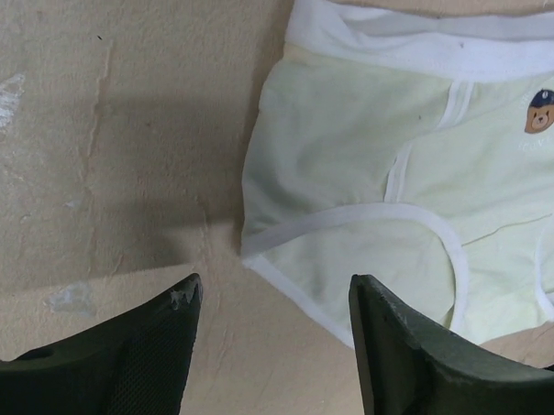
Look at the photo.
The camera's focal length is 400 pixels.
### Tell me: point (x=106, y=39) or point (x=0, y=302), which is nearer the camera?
Point (x=106, y=39).

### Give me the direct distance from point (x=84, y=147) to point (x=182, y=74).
~3.8 cm.

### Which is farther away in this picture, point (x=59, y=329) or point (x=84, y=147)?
Point (x=59, y=329).

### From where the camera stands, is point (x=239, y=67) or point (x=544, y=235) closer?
Point (x=239, y=67).

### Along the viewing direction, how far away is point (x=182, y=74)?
~12.6 cm.

